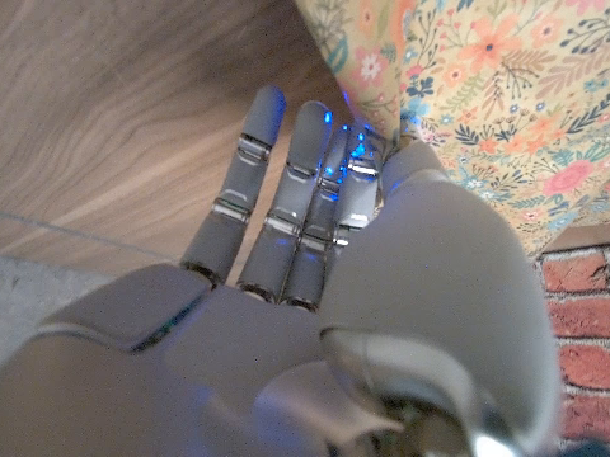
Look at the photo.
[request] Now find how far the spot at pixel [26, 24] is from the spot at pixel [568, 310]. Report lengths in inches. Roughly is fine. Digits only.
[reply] 27
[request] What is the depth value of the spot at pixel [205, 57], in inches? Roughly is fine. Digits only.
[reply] 7
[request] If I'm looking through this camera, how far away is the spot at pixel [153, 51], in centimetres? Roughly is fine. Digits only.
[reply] 17
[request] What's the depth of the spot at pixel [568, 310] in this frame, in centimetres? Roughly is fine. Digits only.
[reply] 45
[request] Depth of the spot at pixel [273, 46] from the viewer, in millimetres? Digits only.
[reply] 160
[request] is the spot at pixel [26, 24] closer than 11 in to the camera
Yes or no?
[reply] Yes
